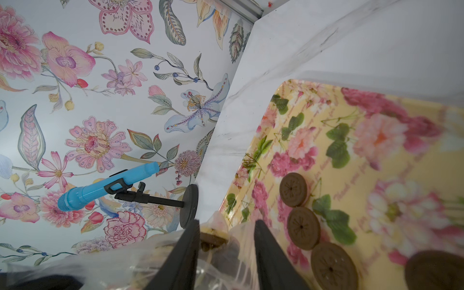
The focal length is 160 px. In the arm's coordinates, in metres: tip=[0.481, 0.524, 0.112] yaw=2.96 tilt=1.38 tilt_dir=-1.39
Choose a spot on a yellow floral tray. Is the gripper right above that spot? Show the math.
Yellow floral tray: pixel (374, 149)
Where the gripper would land: (314, 244)
Offset right in the image ≈ 0.063 m
Offset up in the image ≈ 0.045 m
Image right, in the arm's axes = (cos(yaw), sin(yaw)) = (cos(2.96), sin(2.96)) = (-0.984, 0.181)
Image up, in the arm's axes = (-sin(yaw), cos(yaw)) = (-0.181, -0.984)
Move = offset right × image right + offset up × image up = 0.063 × (-0.984, 0.181) + 0.045 × (-0.181, -0.984) = (-0.070, -0.033) m
Goal = tip + move = (0.481, 0.524) + (-0.070, -0.033) = (0.411, 0.491) m
Distance to move = √((-0.070)² + (-0.033)²) = 0.077 m
Lined up (within 0.02 m)? 0.077 ≥ 0.02, so no
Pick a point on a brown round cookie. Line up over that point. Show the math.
Brown round cookie: pixel (332, 265)
Where the gripper would land: (314, 244)
Offset right in the image ≈ 0.009 m
Offset up in the image ≈ -0.013 m
Image right, in the arm's axes = (cos(yaw), sin(yaw)) = (cos(2.96), sin(2.96)) = (-0.984, 0.181)
Image up, in the arm's axes = (-sin(yaw), cos(yaw)) = (-0.181, -0.984)
Move = offset right × image right + offset up × image up = 0.009 × (-0.984, 0.181) + (-0.013) × (-0.181, -0.984) = (-0.007, 0.014) m
Goal = tip + move = (0.481, 0.524) + (-0.007, 0.014) = (0.474, 0.538) m
Distance to move = √((-0.007)² + 0.014²) = 0.016 m
Lined up before moving (within 0.02 m)? 0.016 < 0.02, so yes
